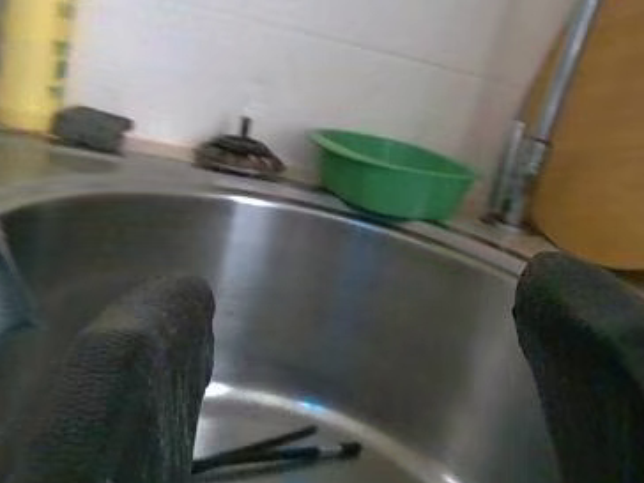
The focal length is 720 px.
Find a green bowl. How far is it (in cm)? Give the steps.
Pixel: (393, 177)
Opposite edges: (320, 160), (463, 196)
Size in the image = √((463 − 320)² + (196 − 160)²) = 147 px
True size ≈ 11.4 cm
Distance from the camera = focal length × true size ÷ size in the image = 720 × 11.4 ÷ 147 = 55.8 cm
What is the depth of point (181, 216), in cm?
50.1
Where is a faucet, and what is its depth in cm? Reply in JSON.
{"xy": [529, 137], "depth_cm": 58.2}
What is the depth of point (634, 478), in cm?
6.7
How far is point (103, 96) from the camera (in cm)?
56.3
